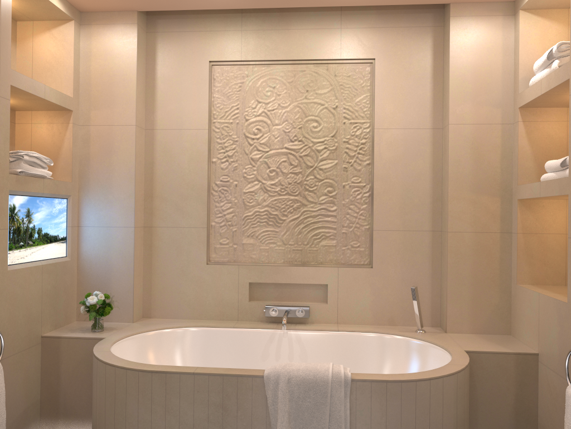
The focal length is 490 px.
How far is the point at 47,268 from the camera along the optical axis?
2.80 m

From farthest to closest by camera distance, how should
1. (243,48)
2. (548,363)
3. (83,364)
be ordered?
(243,48), (83,364), (548,363)

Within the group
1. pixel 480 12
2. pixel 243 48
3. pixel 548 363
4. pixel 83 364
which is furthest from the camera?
pixel 243 48

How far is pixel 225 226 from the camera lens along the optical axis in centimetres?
324

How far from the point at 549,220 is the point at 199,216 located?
2101 mm

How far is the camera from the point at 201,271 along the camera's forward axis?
3219 mm

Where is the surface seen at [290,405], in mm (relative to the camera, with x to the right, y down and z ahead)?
(20, 794, 2061)

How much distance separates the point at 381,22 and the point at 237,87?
1.00 metres

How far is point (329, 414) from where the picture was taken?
6.70 ft

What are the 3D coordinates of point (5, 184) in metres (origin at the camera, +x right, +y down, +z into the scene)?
(-1.38, -0.15, 2.43)

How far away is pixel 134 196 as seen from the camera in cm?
311

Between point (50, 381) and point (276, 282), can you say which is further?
point (276, 282)

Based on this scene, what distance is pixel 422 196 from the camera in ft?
10.2

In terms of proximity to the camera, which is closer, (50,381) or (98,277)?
(50,381)

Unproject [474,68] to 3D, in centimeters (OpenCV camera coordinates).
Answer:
(112, -86, 293)

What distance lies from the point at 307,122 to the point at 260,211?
0.65m

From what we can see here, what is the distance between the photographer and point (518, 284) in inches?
111

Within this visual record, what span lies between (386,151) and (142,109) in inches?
62.7

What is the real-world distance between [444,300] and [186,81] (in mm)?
2142

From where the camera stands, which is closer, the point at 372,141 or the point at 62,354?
the point at 62,354

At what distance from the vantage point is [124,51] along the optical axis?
3.12 m

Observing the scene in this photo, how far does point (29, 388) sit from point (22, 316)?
0.41m

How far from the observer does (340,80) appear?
317cm
